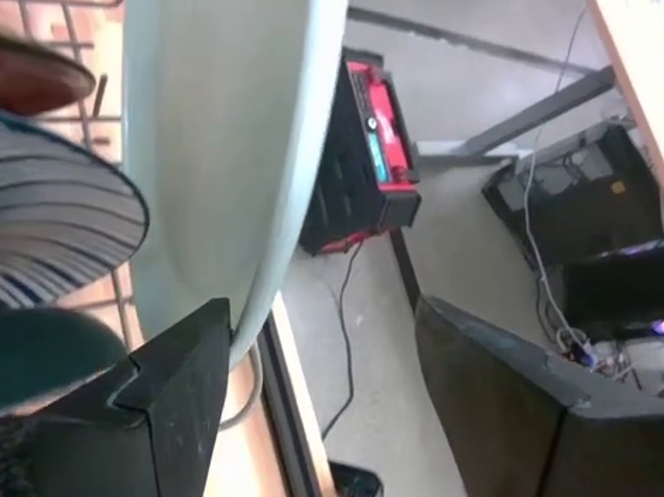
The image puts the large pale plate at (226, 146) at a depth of 14.0 centimetres.
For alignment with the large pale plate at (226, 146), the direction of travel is left.
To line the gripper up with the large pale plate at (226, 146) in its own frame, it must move 3.3 centimetres up.
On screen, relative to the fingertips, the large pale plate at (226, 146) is higher.
